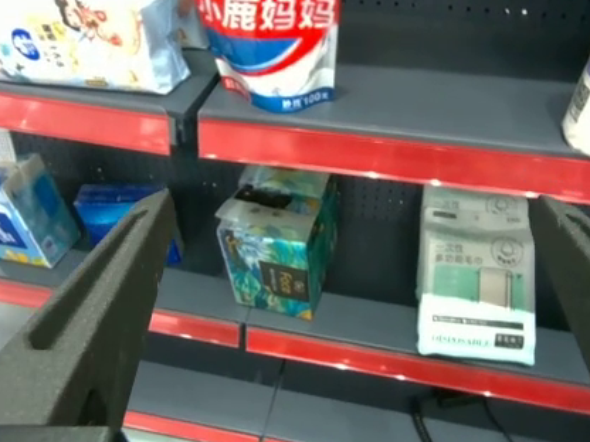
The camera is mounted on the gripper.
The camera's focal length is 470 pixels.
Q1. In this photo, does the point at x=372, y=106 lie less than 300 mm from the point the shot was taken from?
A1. No

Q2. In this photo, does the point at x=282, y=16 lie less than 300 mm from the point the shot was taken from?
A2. No

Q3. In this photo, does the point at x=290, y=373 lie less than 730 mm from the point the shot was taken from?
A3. No

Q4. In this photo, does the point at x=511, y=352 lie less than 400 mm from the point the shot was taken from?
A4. No

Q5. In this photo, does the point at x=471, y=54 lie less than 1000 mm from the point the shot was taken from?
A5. Yes

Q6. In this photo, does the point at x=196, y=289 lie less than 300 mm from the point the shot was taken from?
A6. No

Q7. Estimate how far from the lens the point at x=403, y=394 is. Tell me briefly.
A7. Its depth is about 1001 mm.

